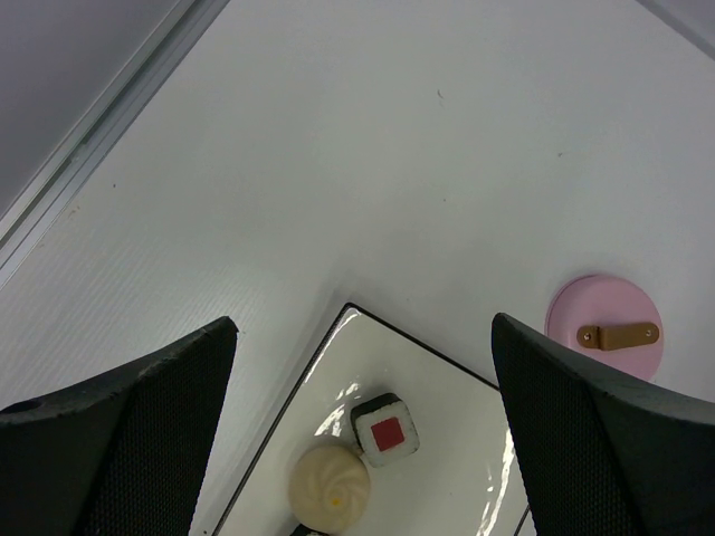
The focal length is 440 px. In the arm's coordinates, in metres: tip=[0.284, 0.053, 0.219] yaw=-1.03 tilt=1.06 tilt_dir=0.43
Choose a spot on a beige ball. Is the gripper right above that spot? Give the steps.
Beige ball: at (329, 488)
Spot straight below the gripper: (310, 334)
Offset right in the image: about 0.011 m
Offset up in the image: about -0.106 m
Image right, in the arm's axes = (cos(yaw), sin(yaw)) = (cos(-1.03), sin(-1.03)) = (0.515, -0.857)
Image up, in the arm's axes = (-sin(yaw), cos(yaw)) = (0.857, 0.515)
Move = offset right * image right + offset up * image up = 0.011 * (0.515, -0.857) + (-0.106) * (0.857, 0.515) = (-0.085, -0.064) m
Goal = tip + move = (0.284, 0.053) + (-0.085, -0.064) = (0.199, -0.011) m
Distance to move = sqrt((-0.085)^2 + (-0.064)^2) = 0.106 m
Lined up (within 0.02 m)? 0.106 >= 0.02, so no
